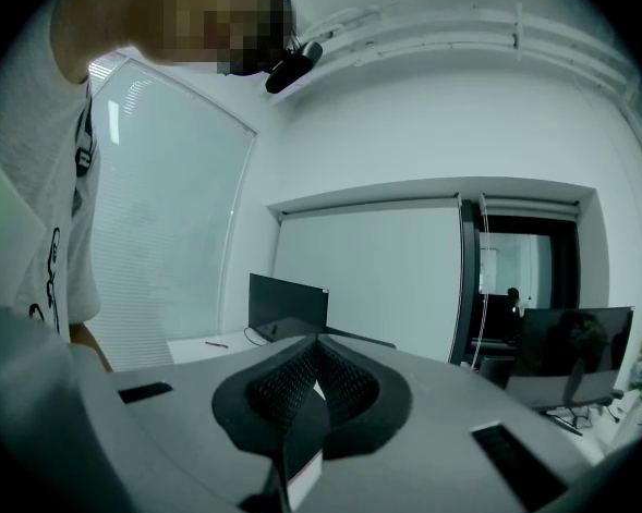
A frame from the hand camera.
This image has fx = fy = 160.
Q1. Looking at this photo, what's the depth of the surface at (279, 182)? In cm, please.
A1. Around 133.7 cm.

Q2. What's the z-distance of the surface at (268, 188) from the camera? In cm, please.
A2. 140.5 cm, roughly.

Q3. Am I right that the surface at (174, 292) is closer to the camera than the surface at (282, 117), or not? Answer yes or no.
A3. Yes

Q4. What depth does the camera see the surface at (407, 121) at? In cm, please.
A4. Approximately 80.4 cm.

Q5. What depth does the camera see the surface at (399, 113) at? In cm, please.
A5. Depth: 83.7 cm.

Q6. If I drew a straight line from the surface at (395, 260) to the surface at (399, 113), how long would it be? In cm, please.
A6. Just about 99.2 cm.

